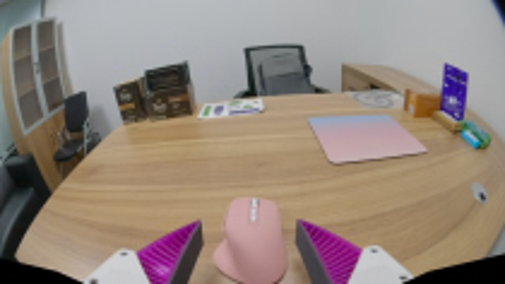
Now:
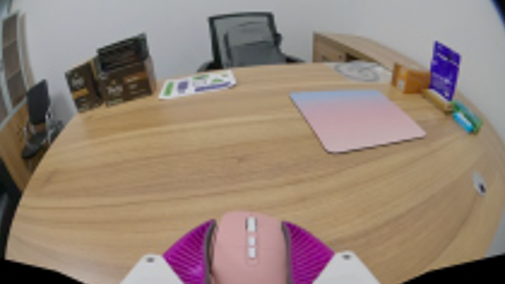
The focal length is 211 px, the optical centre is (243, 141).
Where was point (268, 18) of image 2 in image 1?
[299, 50]
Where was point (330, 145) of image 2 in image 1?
[333, 158]
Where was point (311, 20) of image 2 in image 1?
[340, 51]
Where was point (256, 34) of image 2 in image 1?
[287, 66]
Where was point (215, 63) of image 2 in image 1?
[250, 92]
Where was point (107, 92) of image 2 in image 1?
[152, 108]
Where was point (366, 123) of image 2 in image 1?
[370, 142]
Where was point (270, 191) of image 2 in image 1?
[278, 187]
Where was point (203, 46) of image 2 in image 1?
[239, 76]
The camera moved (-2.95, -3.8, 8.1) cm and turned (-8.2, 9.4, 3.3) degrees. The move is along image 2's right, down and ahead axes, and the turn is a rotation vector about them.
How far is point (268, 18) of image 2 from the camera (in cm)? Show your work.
In image 1: (299, 50)
Lens distortion: too large to triangulate
Depth by eye ≈ 119.0 cm
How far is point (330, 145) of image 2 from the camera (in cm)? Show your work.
In image 1: (333, 158)
Lens distortion: too large to triangulate
Depth by eye ≈ 30.6 cm
